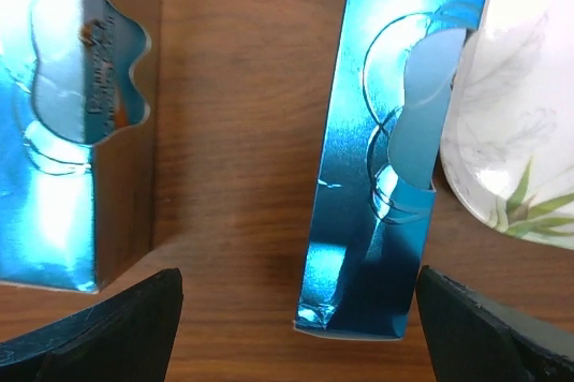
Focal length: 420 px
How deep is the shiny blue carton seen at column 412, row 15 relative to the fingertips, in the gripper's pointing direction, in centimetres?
4.1 centimetres

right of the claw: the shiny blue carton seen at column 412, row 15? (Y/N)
Y

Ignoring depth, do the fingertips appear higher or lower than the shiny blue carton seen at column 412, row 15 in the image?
lower

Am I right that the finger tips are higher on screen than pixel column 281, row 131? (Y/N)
N

